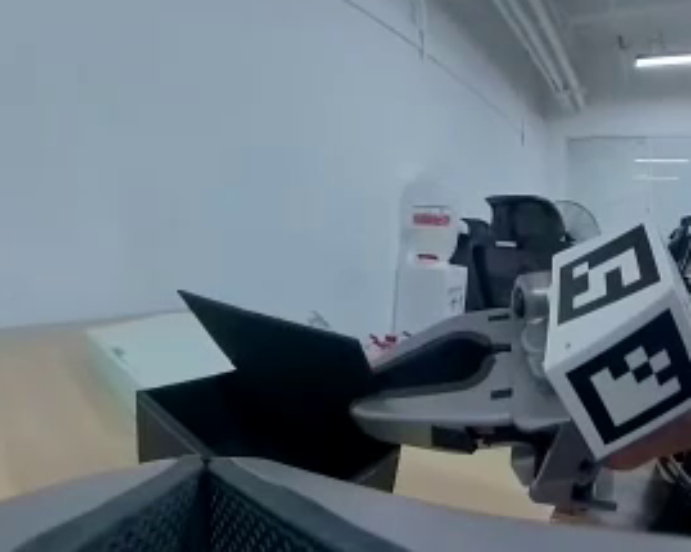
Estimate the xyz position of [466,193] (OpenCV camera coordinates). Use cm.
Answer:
(84.8, -55.7, 278.5)

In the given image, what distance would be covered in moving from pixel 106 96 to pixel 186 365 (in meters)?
0.864

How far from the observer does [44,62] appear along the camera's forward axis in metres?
0.718

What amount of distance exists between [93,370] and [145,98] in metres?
0.834

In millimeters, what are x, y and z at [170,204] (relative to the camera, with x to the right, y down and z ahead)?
(-516, -223, 1075)

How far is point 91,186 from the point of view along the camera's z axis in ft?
2.847

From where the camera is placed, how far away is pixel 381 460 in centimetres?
27.6

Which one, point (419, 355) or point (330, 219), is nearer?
point (419, 355)

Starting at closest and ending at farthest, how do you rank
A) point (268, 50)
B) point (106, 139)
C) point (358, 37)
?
1. point (106, 139)
2. point (268, 50)
3. point (358, 37)

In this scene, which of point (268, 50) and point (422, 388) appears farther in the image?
point (268, 50)

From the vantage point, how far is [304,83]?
4.909 ft

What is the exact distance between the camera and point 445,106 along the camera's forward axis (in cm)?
251.5

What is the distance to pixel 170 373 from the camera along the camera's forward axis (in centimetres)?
44.7

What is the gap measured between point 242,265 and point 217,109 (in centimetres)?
55.1

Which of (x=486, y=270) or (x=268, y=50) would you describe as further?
(x=486, y=270)

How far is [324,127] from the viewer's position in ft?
5.290

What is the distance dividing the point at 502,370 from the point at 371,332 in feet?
6.055

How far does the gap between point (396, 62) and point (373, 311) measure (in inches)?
52.80

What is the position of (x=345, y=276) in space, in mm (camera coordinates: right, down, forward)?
(2, 0, 1825)

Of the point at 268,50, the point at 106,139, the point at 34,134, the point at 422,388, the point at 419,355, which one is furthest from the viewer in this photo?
the point at 268,50

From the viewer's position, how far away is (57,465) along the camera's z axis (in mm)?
294

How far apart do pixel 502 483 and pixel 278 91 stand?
55.34 inches

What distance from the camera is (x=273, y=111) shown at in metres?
1.378
